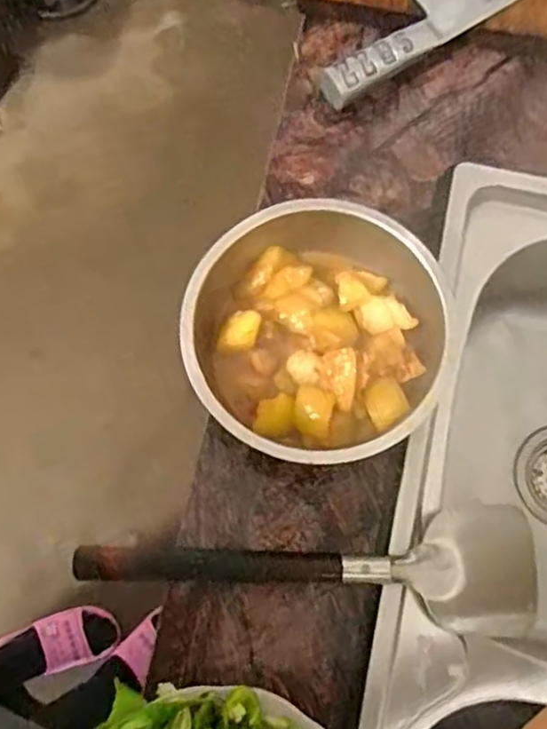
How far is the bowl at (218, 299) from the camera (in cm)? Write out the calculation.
Edges: (178, 332), (449, 332)
True size ≈ 20.3 cm
Apparent size = 449 - 178 = 271 px
Focal length ≈ 680 px
Depth = focal length * true size / apparent size = 680 * 20.3 / 271 = 50.9 cm
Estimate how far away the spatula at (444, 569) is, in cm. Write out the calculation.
Edges: (71, 569), (539, 572)
True size ≈ 35.1 cm
Apparent size = sqrt((539 - 71)^2 + (572 - 569)^2) = 468 px
Depth = focal length * true size / apparent size = 680 * 35.1 / 468 = 51.0 cm
